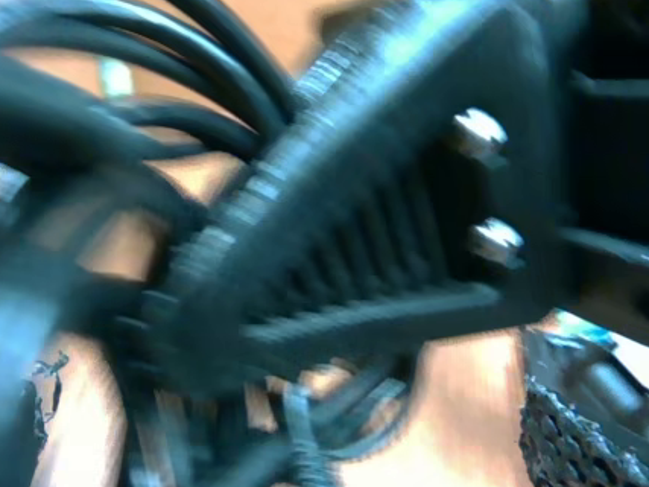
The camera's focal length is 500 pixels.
[request] Find the distance between the spot at pixel (x=623, y=81) and the camera.
[reply] 3.2 inches.
[request] distance camera the spot at pixel (x=461, y=449)
[reply] 20.9 inches.
[request] quick check: the spot at pixel (x=350, y=475) or the spot at pixel (x=497, y=312) closer to cam?
[reply] The spot at pixel (x=497, y=312).
[request] Give the depth of the spot at pixel (x=479, y=253) relative to the camera.
[reply] 3.6 inches.
[request] What is the Euclidean distance between the spot at pixel (x=350, y=475) and the spot at pixel (x=497, y=312)?
[reply] 17.9 inches.
[request] Please tell me the depth of the spot at pixel (x=155, y=402) as seen from the camera.
[reply] 3.1 inches.
[request] Any idea how far the spot at pixel (x=155, y=402) is from the spot at pixel (x=623, y=81)?
[reply] 3.6 inches.
